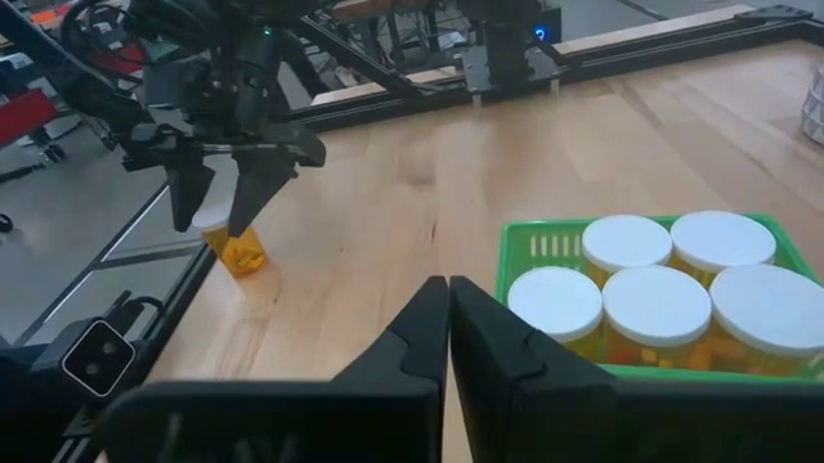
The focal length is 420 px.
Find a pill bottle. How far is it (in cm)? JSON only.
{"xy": [625, 242], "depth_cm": 23.0}
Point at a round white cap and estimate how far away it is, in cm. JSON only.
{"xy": [767, 300], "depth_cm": 18.1}
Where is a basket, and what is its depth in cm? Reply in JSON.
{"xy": [542, 242], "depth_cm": 28.0}
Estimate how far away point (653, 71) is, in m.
0.551
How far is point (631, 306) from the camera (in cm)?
19.3
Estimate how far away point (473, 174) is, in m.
0.450
